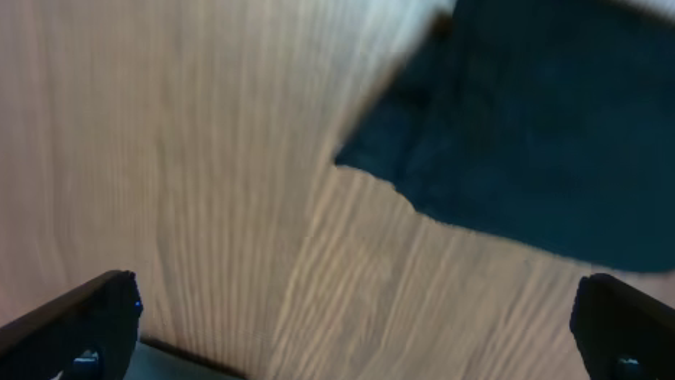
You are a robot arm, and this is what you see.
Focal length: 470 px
Which side would I find the black garment at x=570, y=129 on relative to my fingers, left or right? -> Right
What distance is the black garment at x=570, y=129 from the camera at? -> 0.233 m
